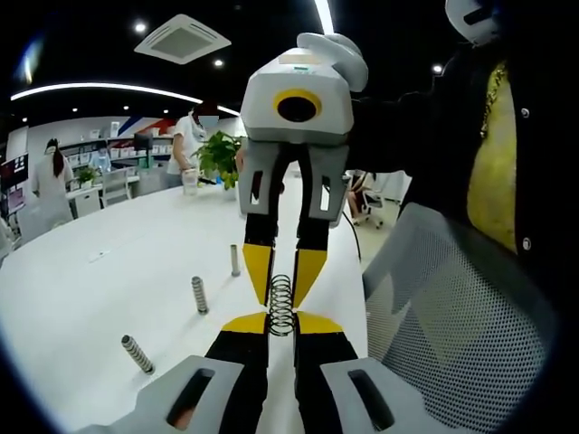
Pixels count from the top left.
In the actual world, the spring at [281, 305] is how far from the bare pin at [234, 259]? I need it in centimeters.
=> 20.1 centimeters
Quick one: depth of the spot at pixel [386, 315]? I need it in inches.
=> 9.1 inches
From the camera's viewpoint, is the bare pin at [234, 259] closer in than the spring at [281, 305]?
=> no
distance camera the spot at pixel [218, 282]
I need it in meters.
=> 0.299 meters
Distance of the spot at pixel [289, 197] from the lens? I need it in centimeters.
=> 98.7 centimeters
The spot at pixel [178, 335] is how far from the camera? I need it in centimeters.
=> 18.2 centimeters
